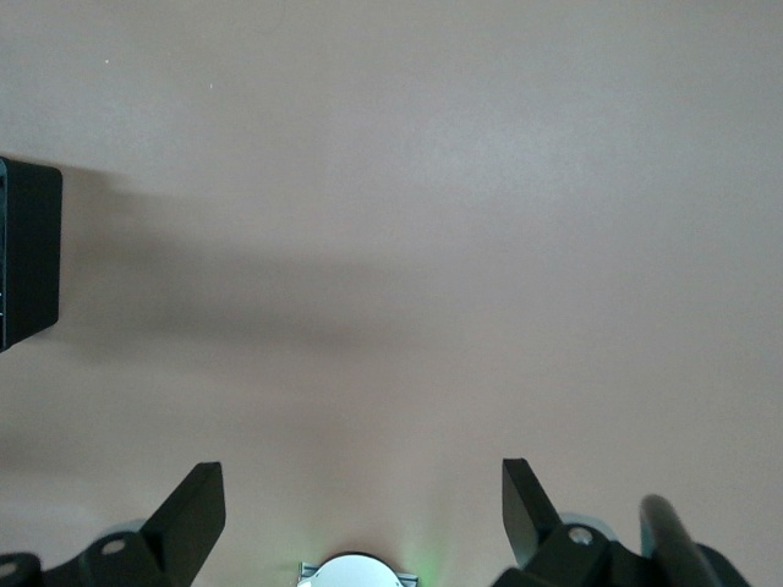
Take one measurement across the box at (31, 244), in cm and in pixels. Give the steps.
Actual span ≈ 22.2 cm
Opposite edges: (31, 164), (31, 335)
Apparent span = 335 − 164 = 171 px
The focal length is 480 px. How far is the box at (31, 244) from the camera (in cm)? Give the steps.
Depth = focal length × actual span / apparent span = 480 × 22.2 / 171 = 62.3 cm
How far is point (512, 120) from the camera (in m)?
0.60
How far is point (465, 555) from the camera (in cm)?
73.5
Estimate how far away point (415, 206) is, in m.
0.63
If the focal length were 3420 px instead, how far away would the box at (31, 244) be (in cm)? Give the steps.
Depth = focal length × actual span / apparent span = 3420 × 22.2 / 171 = 444.0 cm
